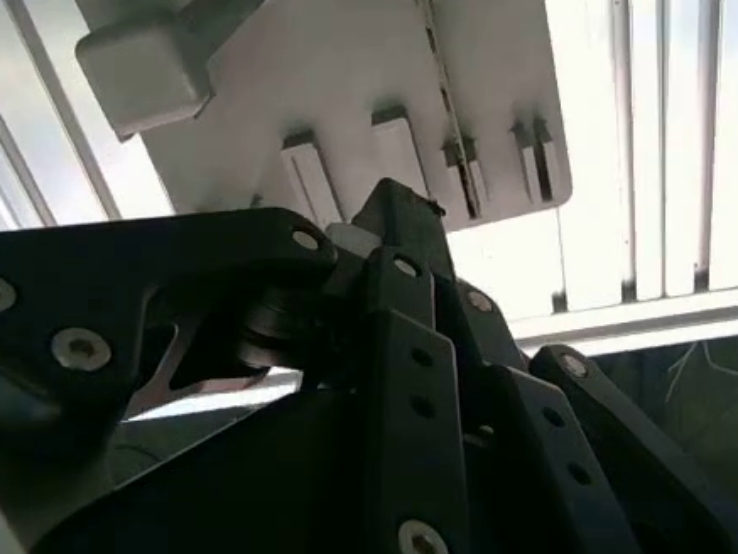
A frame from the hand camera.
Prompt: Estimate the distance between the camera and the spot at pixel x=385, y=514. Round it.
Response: 7 cm

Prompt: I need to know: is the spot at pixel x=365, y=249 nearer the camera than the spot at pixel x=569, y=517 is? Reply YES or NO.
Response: NO

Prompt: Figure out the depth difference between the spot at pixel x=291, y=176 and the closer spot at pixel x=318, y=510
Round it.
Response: 26 cm

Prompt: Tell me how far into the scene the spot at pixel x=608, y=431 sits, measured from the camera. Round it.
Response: 11 cm

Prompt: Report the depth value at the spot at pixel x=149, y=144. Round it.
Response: 34 cm

